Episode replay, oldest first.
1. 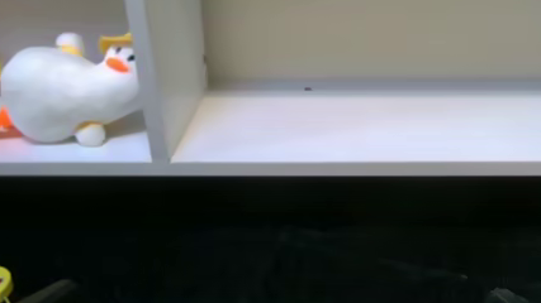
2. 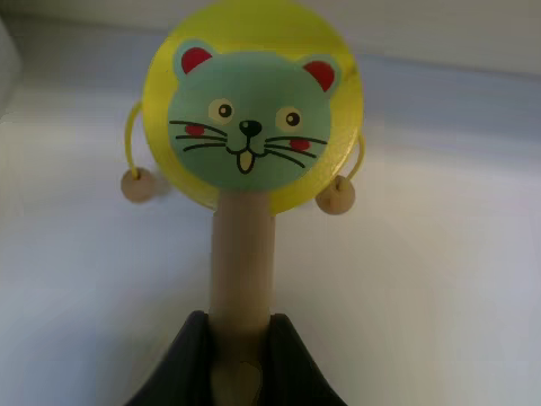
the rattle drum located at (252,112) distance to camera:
97 mm
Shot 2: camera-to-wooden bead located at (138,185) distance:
140 mm
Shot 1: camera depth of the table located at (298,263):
337 mm
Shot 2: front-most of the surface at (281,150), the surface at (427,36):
the surface at (281,150)
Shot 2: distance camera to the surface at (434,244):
159 mm
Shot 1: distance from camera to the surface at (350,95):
437 mm
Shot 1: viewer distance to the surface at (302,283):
317 mm
